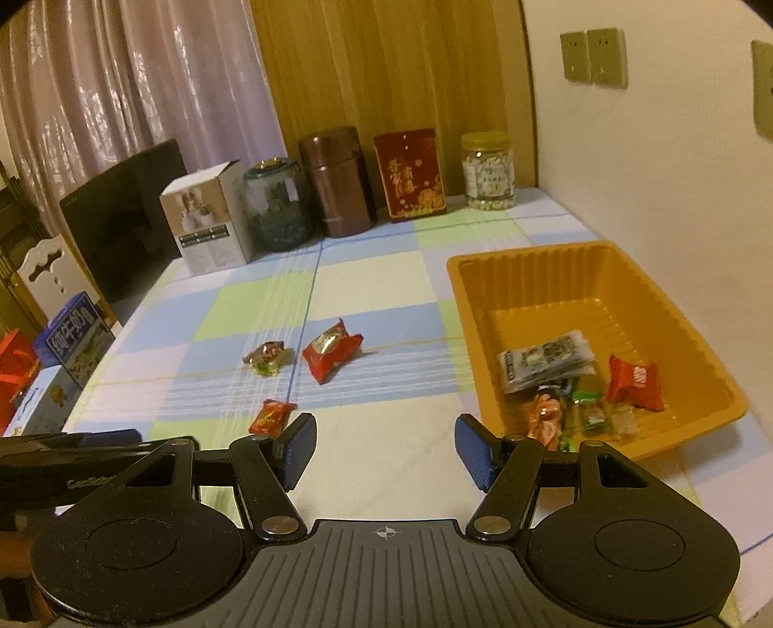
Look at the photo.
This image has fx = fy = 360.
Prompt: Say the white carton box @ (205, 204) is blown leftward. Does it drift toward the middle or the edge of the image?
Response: The edge.

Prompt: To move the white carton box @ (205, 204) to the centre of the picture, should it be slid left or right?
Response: Right.

